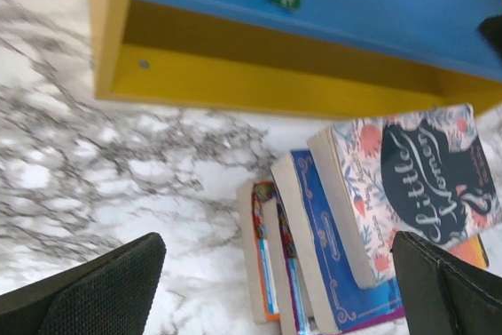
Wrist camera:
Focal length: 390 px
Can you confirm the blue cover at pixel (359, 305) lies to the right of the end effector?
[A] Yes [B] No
[A] Yes
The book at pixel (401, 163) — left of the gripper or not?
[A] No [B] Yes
[A] No
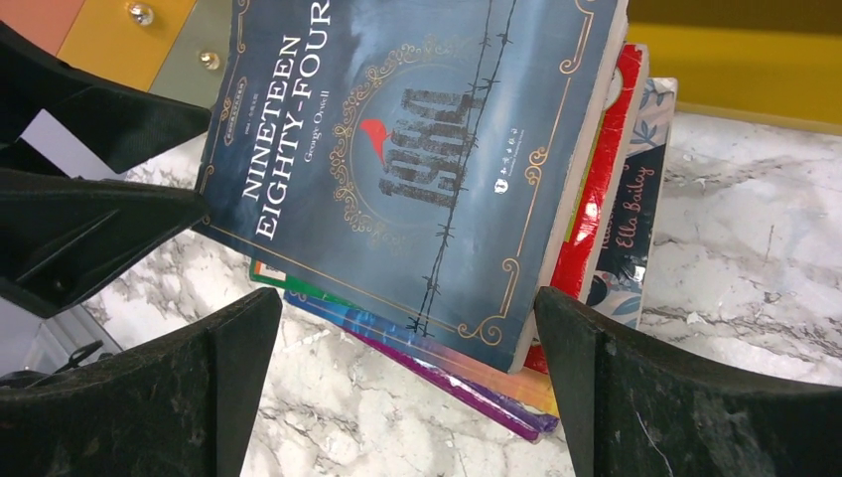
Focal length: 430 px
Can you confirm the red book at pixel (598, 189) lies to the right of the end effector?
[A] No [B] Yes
[B] Yes
